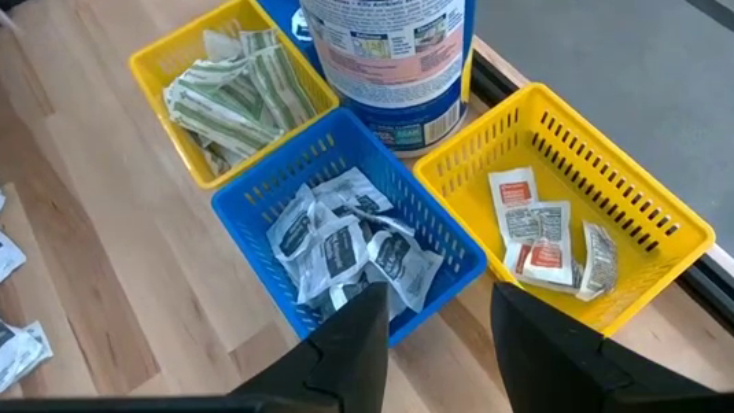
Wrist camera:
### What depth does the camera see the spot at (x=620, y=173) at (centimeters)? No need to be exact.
The spot at (x=620, y=173) is at a depth of 27 centimeters.

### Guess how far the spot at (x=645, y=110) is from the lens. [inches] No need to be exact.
Relative to the camera, the spot at (x=645, y=110) sits at a depth of 51 inches.

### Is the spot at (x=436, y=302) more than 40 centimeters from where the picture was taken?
no

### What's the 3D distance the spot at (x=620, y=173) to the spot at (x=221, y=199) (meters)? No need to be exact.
The Euclidean distance from the spot at (x=620, y=173) to the spot at (x=221, y=199) measures 0.26 meters.

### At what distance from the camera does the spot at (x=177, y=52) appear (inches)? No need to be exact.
The distance between the lens and the spot at (x=177, y=52) is 15 inches.

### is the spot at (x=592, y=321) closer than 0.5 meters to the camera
yes

